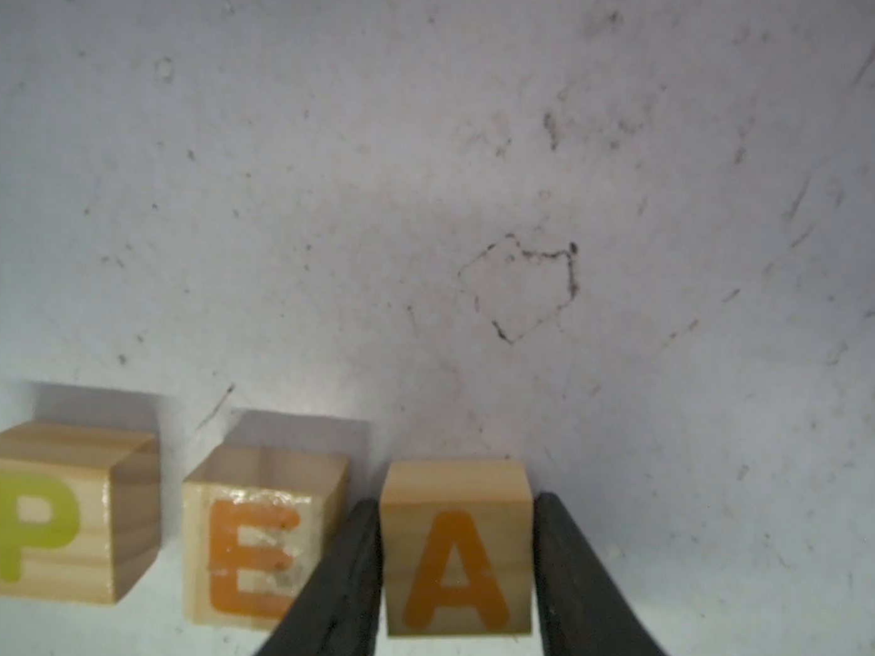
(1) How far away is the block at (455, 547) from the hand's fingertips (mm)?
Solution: Around 12 millimetres, I'd say.
